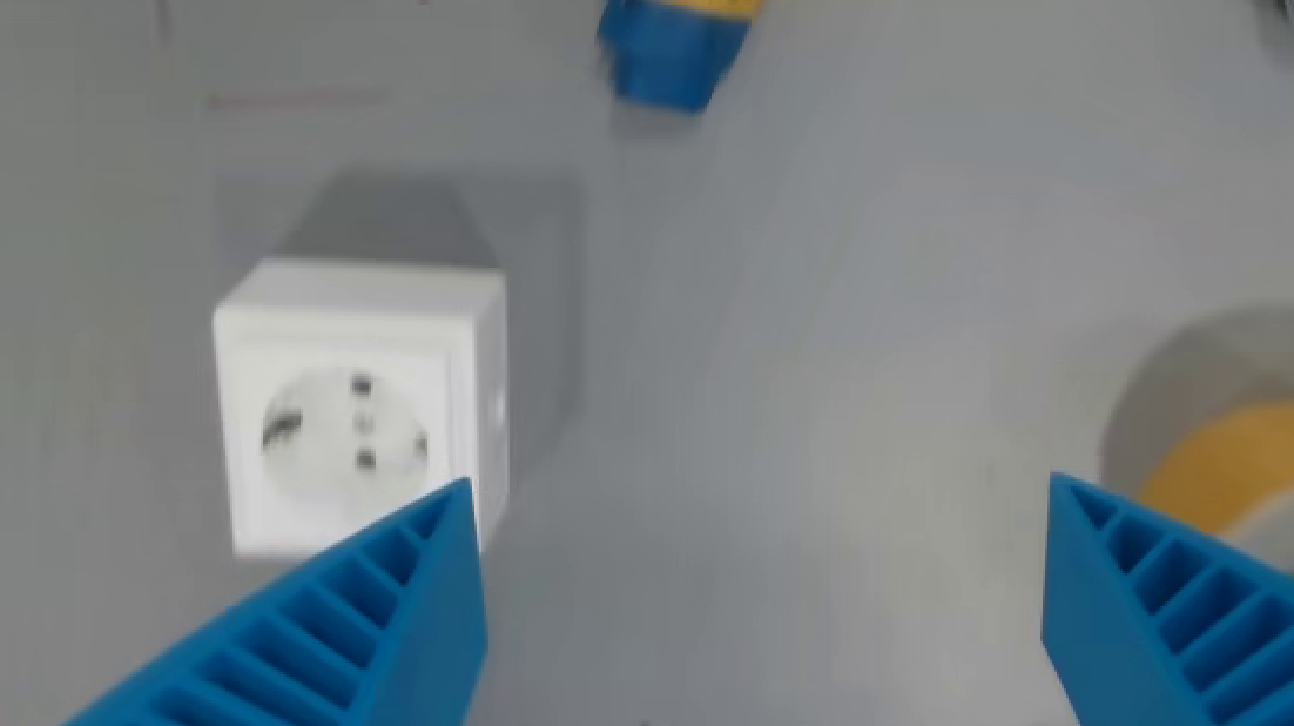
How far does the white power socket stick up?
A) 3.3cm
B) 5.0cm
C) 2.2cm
B) 5.0cm
